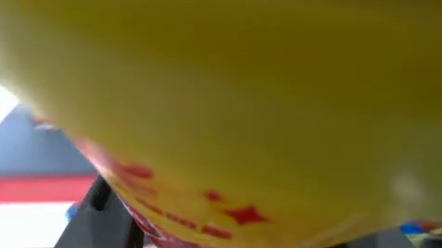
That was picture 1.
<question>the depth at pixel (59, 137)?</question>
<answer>18.6 inches</answer>
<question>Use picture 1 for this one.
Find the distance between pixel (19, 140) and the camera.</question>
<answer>17.7 inches</answer>
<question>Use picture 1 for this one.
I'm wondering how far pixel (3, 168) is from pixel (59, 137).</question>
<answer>3.7 inches</answer>
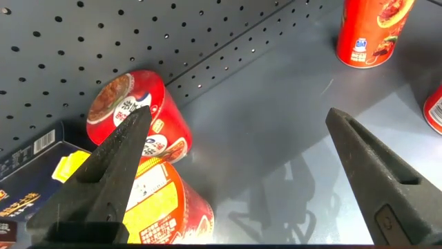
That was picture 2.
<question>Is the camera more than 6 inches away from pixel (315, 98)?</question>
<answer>yes</answer>
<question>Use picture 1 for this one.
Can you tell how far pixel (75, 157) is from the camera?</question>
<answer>17.1 inches</answer>
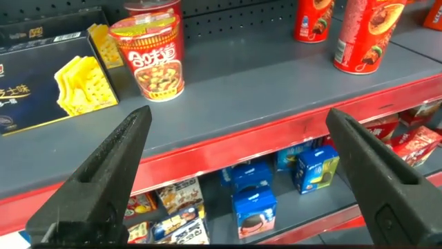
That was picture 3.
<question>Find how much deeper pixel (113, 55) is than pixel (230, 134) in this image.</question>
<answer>5.3 inches</answer>
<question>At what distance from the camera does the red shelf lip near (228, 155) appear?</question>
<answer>11.6 inches</answer>
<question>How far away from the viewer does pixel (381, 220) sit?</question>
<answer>3.2 inches</answer>
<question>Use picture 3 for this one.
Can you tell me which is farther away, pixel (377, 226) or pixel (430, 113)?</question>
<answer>pixel (430, 113)</answer>
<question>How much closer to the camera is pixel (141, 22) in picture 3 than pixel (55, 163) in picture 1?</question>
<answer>4.6 inches</answer>
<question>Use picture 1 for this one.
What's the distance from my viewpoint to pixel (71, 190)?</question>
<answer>16.3 inches</answer>
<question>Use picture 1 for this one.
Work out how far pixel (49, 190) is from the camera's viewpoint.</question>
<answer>16.2 inches</answer>
